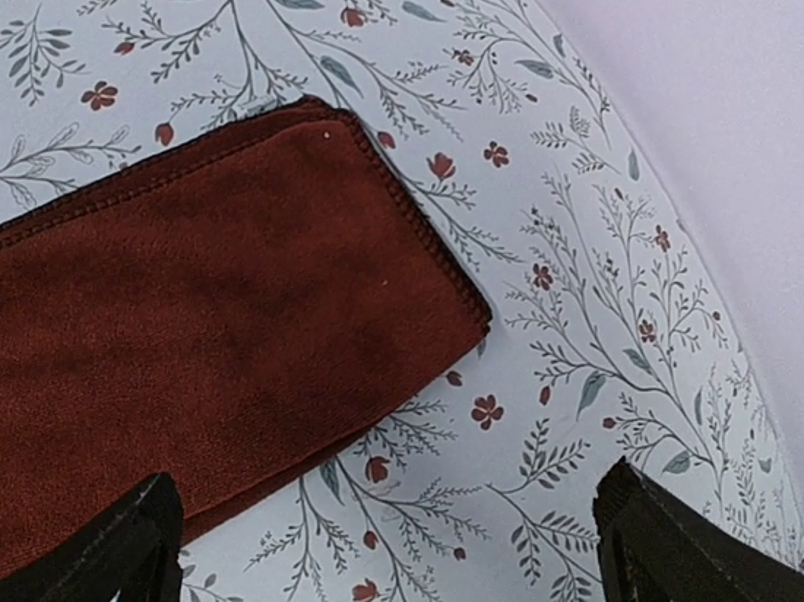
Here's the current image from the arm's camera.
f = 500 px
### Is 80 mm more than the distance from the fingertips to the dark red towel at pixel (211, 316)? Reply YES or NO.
NO

